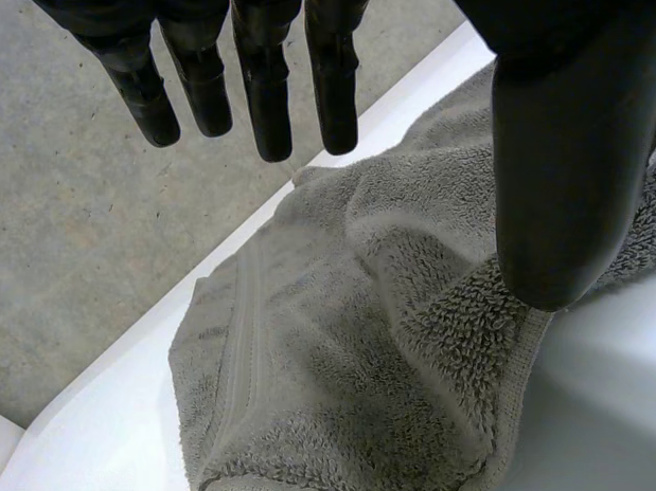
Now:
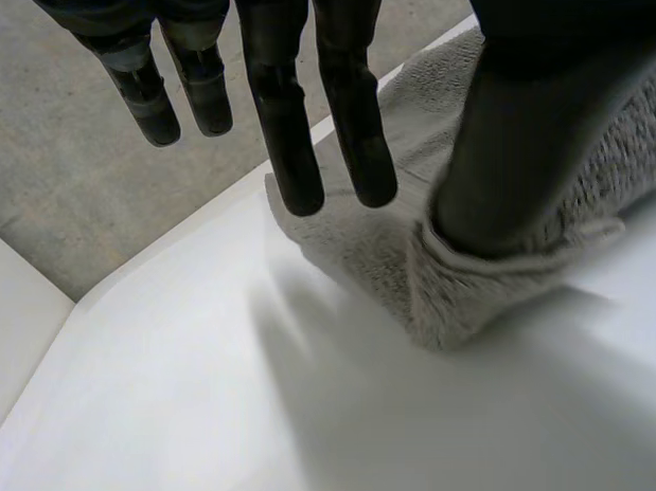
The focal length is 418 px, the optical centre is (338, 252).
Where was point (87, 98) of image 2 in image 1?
[22, 231]
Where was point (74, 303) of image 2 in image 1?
[24, 429]
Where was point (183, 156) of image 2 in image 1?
[122, 268]
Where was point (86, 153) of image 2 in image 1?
[25, 281]
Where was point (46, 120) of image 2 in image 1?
out of view
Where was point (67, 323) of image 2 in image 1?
[13, 456]
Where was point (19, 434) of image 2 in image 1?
out of view
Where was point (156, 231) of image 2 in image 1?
[103, 342]
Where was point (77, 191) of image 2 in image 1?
[19, 317]
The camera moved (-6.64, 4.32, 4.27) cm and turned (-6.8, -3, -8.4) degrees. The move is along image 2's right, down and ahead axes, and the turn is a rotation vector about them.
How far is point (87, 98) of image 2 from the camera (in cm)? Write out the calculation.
Match in image 1: (22, 231)
Lens distortion: small
Corrected for the turn = (22, 231) rotated by (6.8, 3, 8.4) degrees = (59, 139)
Shift in y = 139 - 98 = 41 px
Pixels from centre = 139 - 252 = -113 px
Depth = (focal length · move down - pixels from centre · move ahead) / shift = (418 · 4.32 - (-113) · 4.27) / 41 = (1805.76 - (-482.51)) / 41 = 2288.27 / 41 = 55.8 cm
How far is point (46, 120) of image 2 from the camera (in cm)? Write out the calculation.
Match in image 1: out of view, so can't triangulate
Depth by eye ≈ 54.4 cm
